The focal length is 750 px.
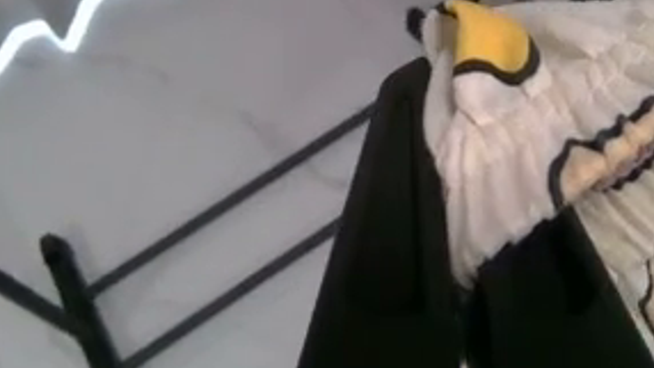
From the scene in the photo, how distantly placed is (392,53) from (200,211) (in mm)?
424

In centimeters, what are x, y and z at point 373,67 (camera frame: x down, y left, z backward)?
(-20.4, -8.5, -129.1)

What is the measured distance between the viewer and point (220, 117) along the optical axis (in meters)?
1.302

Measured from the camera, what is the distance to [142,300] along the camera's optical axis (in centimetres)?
117.2

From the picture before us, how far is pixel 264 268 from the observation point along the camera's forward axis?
1.155 metres

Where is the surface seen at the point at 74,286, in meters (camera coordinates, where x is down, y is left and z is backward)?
(0.153, 0.377, -1.174)

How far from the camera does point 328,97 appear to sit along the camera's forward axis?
128.4cm

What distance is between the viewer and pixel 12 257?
1.243 m

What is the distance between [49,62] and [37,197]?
279 millimetres

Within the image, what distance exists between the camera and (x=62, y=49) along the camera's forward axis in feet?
4.650

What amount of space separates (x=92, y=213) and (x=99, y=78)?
0.270 m

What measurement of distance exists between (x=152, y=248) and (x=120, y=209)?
0.326ft

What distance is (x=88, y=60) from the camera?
1.399 meters

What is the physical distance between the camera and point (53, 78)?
4.567 feet

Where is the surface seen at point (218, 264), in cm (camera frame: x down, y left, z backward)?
(12.1, 16.2, -117.8)

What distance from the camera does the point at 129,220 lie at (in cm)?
124.0
